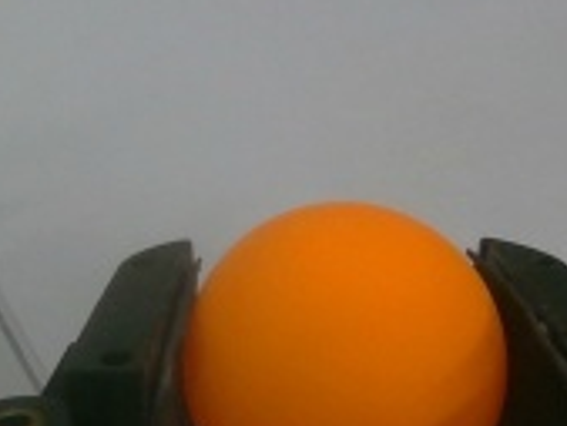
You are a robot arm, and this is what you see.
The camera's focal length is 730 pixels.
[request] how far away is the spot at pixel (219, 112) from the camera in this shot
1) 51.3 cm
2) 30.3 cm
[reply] 2) 30.3 cm
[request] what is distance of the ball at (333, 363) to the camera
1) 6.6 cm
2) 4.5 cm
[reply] 1) 6.6 cm
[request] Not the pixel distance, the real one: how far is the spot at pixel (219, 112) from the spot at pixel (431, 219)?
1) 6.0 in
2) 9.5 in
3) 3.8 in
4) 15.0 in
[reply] 3) 3.8 in
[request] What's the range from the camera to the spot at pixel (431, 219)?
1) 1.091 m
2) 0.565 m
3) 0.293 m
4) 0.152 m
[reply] 3) 0.293 m
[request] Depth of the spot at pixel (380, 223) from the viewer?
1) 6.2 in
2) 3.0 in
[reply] 2) 3.0 in
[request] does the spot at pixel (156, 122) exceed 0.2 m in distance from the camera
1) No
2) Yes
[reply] 2) Yes
